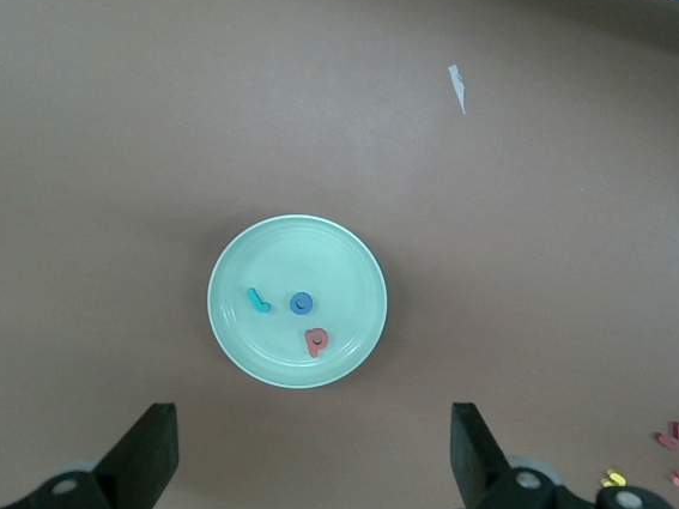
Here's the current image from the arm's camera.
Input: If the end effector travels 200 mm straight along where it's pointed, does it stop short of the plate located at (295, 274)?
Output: yes
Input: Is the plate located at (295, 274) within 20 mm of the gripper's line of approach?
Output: no
